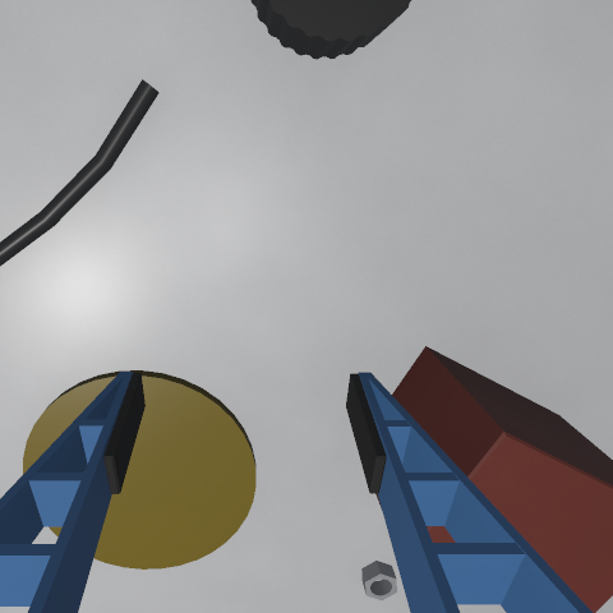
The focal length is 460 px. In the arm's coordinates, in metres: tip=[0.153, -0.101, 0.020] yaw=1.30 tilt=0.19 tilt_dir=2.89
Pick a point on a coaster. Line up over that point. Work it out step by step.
Coaster: at (167, 473)
Going straight down, the gripper lands at: (246, 348)
Gap right in the image ≈ -0.030 m
Gap up in the image ≈ -0.050 m
Image right, in the arm's axes = (cos(yaw), sin(yaw)) = (cos(1.30), sin(1.30)) = (0.267, 0.964)
Image up, in the arm's axes = (-sin(yaw), cos(yaw)) = (-0.964, 0.267)
Move = gap right * image right + gap up * image up = -0.030 * (0.267, 0.964) + (-0.050) * (-0.964, 0.267) = (0.040, -0.042) m
Goal = tip + move = (0.153, -0.101) + (0.040, -0.042) = (0.193, -0.143) m
Length of the move = sqrt(0.040^2 + (-0.042)^2) = 0.058 m
Lined up already (within 0.02 m)? 0.058 >= 0.02, so no
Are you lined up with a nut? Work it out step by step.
Nut: at (381, 585)
Going straight down, the gripper lands at: (246, 348)
Gap right in the image ≈ 0.058 m
Gap up in the image ≈ -0.107 m
Image right, in the arm's axes = (cos(yaw), sin(yaw)) = (cos(1.30), sin(1.30)) = (0.267, 0.964)
Image up, in the arm's axes = (-sin(yaw), cos(yaw)) = (-0.964, 0.267)
Move = gap right * image right + gap up * image up = 0.058 * (0.267, 0.964) + (-0.107) * (-0.964, 0.267) = (0.119, 0.027) m
Goal = tip + move = (0.153, -0.101) + (0.119, 0.027) = (0.272, -0.074) m
Length of the move = sqrt(0.119^2 + 0.027^2) = 0.122 m
Lined up (within 0.02 m)? 0.122 >= 0.02, so no
